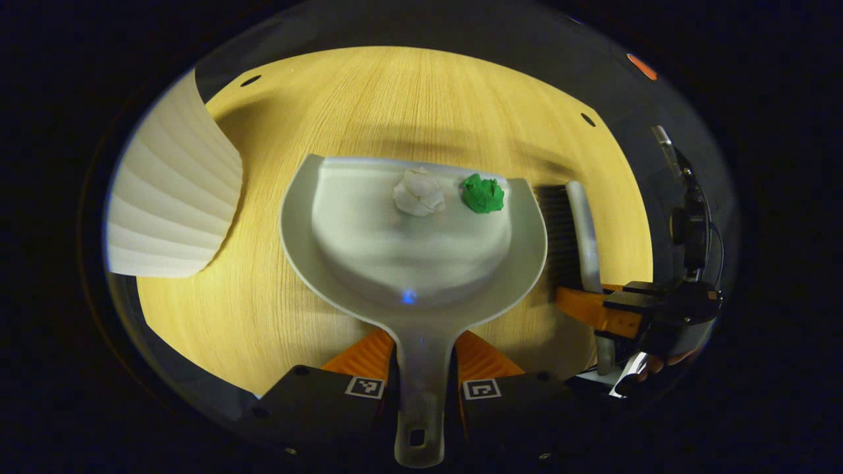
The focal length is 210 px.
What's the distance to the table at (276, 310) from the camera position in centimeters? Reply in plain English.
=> 14.4 cm or so.
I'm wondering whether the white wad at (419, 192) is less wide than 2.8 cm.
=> Nope
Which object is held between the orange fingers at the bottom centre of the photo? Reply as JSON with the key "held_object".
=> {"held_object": "dustpan"}
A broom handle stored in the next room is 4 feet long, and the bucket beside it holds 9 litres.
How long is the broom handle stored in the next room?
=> The broom handle is 4 feet long.
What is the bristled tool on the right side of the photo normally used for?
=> It is normally used for sweeping up dirt and debris.
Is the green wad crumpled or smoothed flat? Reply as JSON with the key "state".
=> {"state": "crumpled"}
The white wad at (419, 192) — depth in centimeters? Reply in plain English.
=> The camera is 16.0 cm from the white wad at (419, 192).
